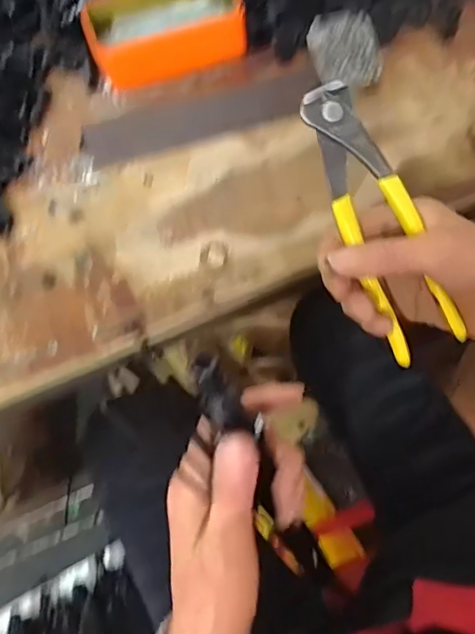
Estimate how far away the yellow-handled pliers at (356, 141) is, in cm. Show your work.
Edges: (341, 81), (457, 341)
Physical size parallel to the image plane ≈ 16.6 cm
Size in the image = √((457 − 341)² + (341 − 81)²) = 285 px
Focal length ≈ 490 px
Distance from the camera = focal length × physical size / size in the image = 490 × 16.6 / 285 = 28.5 cm
